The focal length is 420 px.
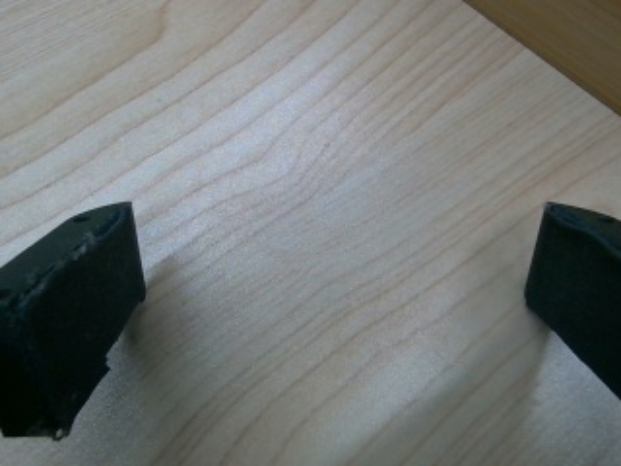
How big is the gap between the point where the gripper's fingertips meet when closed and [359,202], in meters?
0.016

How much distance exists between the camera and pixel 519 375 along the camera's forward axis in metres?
0.091

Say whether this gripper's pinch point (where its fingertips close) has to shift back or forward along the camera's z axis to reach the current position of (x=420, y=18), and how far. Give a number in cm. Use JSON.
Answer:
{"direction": "forward", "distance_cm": 1.8}

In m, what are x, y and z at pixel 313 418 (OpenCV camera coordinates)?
(0.001, 0.038, 0.086)

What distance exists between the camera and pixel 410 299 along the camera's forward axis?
9.6 cm

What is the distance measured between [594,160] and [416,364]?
7.4 cm

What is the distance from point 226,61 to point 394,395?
3.93 inches

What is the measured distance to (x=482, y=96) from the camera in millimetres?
119

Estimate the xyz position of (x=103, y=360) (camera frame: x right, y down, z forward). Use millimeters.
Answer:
(-36, 22, 72)

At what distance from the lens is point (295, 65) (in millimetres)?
122

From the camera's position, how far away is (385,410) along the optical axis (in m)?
0.087

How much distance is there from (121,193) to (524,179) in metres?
0.103

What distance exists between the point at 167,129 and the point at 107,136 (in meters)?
0.016

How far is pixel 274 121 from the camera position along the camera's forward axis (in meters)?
0.114

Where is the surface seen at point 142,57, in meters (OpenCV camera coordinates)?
(-0.049, -0.052, 0.121)

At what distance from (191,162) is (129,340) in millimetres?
46

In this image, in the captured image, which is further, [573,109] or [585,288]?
[573,109]

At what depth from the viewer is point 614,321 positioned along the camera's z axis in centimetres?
6.8

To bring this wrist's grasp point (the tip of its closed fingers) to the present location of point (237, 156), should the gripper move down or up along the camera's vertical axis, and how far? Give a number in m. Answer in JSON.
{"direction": "up", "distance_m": 0.026}

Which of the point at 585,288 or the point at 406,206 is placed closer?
the point at 585,288

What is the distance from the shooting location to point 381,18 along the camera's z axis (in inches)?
5.12

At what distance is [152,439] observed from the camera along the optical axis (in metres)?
0.083

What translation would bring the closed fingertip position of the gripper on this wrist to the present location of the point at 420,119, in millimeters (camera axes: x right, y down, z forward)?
(21, -38, 3)

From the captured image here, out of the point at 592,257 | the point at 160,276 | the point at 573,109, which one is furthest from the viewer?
the point at 573,109

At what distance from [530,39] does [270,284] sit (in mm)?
105

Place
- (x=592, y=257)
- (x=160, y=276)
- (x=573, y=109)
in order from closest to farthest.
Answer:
(x=592, y=257) → (x=160, y=276) → (x=573, y=109)
